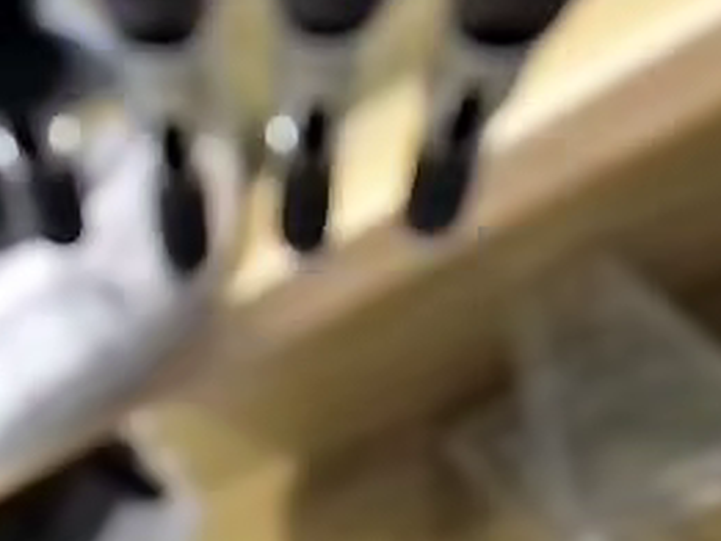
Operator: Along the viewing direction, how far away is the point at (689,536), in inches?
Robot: 15.8
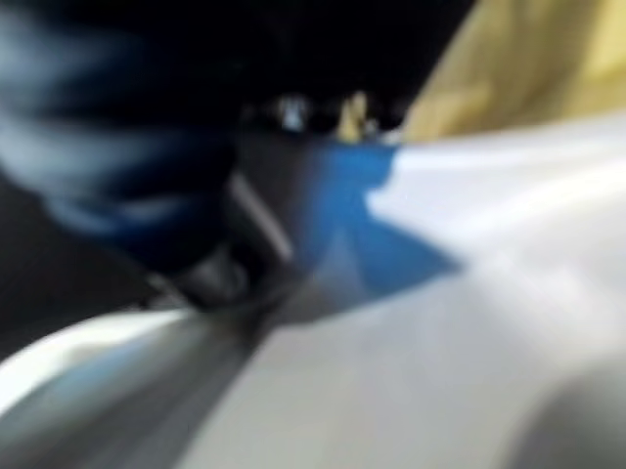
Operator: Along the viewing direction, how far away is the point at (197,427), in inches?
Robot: 2.4
